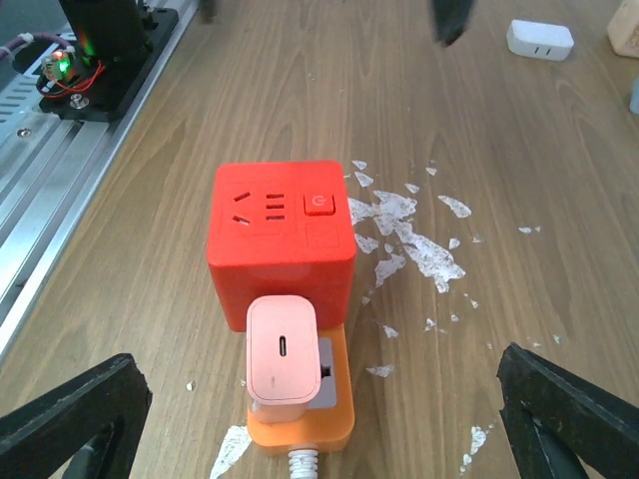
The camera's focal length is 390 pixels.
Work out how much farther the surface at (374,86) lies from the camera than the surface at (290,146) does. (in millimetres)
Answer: roughly 59 mm
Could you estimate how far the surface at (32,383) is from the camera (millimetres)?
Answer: roughly 207 mm
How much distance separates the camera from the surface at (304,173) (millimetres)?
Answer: roughly 181 mm
